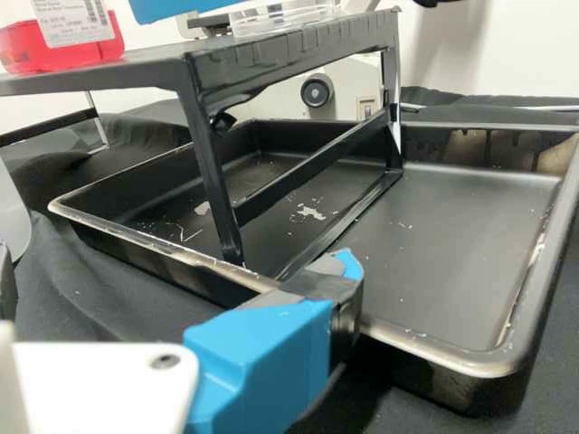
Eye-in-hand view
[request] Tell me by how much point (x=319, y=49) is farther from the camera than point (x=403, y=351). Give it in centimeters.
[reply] about 10.3 cm
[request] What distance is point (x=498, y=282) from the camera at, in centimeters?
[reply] about 25.0 cm
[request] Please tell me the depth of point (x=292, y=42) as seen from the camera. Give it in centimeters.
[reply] about 23.9 cm
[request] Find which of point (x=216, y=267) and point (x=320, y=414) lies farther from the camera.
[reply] point (x=216, y=267)
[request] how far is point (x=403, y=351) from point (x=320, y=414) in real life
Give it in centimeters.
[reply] about 5.7 cm
